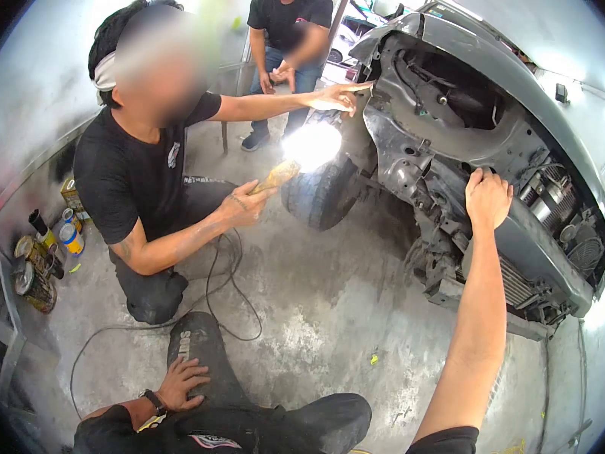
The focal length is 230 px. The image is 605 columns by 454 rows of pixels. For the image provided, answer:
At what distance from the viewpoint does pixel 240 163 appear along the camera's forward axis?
138.0 centimetres

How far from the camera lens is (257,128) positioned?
154.0 centimetres

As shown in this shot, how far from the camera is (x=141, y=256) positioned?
16.98 inches

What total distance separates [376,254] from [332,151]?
2.240 feet

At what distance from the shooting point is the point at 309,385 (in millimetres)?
711

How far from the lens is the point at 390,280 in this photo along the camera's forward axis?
114.1 centimetres

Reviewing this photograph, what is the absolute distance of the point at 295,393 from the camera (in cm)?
68.0

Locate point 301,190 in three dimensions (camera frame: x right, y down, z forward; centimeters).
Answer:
(-0.4, -13.5, 86.5)

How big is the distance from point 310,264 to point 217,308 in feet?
1.536

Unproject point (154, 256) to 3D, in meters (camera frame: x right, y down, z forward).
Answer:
(-0.339, 0.065, 0.448)

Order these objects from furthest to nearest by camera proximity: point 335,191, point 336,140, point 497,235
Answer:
point 335,191, point 336,140, point 497,235

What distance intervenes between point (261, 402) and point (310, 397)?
177 millimetres

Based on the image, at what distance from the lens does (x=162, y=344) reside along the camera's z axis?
65.0 centimetres

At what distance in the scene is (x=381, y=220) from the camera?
54.96 inches

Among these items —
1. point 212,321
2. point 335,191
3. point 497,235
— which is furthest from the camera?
point 335,191

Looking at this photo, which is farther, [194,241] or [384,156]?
[384,156]

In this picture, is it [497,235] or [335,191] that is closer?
[497,235]

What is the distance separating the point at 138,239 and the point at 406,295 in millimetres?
1179

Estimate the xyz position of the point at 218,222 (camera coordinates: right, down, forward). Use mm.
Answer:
(-193, -10, 507)

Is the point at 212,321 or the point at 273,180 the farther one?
the point at 212,321

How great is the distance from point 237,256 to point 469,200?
34.85 inches

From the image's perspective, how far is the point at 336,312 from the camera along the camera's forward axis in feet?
3.118

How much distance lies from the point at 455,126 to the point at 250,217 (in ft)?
1.961
